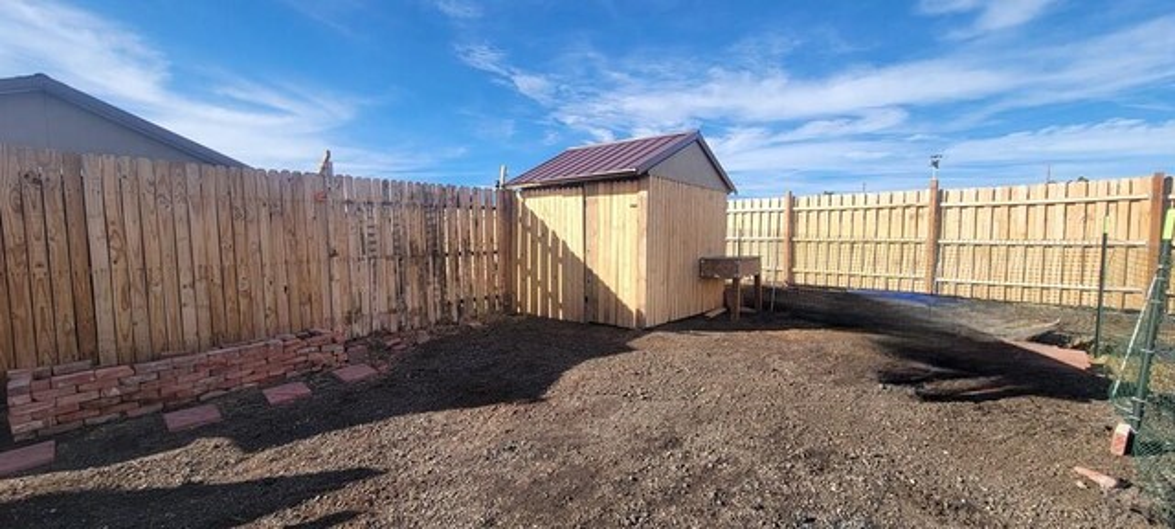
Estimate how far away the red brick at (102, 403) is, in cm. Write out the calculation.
Edges: (80, 403), (120, 401)
Actual size ≈ 29.7 cm
Size in pixels = √((120 − 80)² + (403 − 401)²) = 40 px
Focal length ≈ 480 px
Distance = focal length × actual size / size in pixels = 480 × 29.7 / 40 = 356.4 cm
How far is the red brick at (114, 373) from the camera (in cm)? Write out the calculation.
Edges: (95, 375), (132, 370)
Actual size ≈ 28.8 cm
Size in pixels = √((132 − 95)² + (375 − 370)²) = 37 px
Distance = focal length × actual size / size in pixels = 480 × 28.8 / 37 = 373.6 cm
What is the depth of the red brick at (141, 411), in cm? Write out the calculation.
Edges: (125, 412), (163, 406)
Actual size ≈ 29.6 cm
Size in pixels = √((163 − 125)² + (412 − 406)²) = 38 px
Distance = focal length × actual size / size in pixels = 480 × 29.6 / 38 = 373.9 cm
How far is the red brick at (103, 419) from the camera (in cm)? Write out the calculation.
Edges: (87, 422), (120, 415)
Actual size ≈ 25.4 cm
Size in pixels = √((120 − 87)² + (422 − 415)²) = 34 px
Distance = focal length × actual size / size in pixels = 480 × 25.4 / 34 = 358.6 cm
